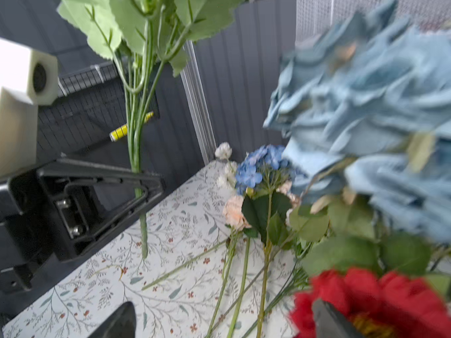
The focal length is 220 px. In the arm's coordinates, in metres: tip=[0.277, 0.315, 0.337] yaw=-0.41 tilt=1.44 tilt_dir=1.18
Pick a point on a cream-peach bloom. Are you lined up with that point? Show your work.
Cream-peach bloom: at (235, 213)
Going straight down, the gripper lands: below the picture
Gap right in the picture ≈ -0.030 m
Gap up in the picture ≈ 0.343 m
Picture right, in the arm's axes = (cos(yaw), sin(yaw)) = (cos(-0.41), sin(-0.41)) = (0.917, -0.399)
Picture up, in the arm's axes = (-sin(yaw), cos(yaw)) = (0.399, 0.917)
Move = gap right · picture right + gap up · picture up = -0.030 · (0.917, -0.399) + 0.343 · (0.399, 0.917) = (0.109, 0.327) m
Target = tip + move = (0.277, 0.315) + (0.109, 0.327) = (0.386, 0.642) m
Distance to move = √(0.109² + 0.327²) = 0.345 m
Lined up (within 0.02 m)? 0.345 ≥ 0.02, so no
